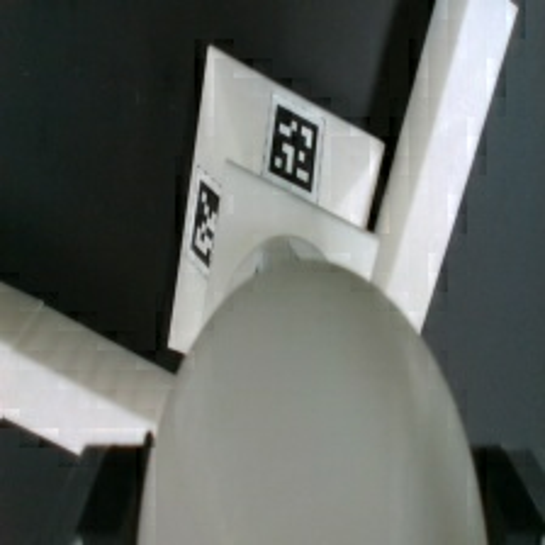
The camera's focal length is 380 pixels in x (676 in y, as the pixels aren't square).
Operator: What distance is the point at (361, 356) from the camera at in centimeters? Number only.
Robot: 6.5
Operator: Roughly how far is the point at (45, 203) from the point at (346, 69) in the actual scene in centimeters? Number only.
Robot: 15.3
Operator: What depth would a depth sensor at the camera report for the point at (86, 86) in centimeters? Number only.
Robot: 18.2
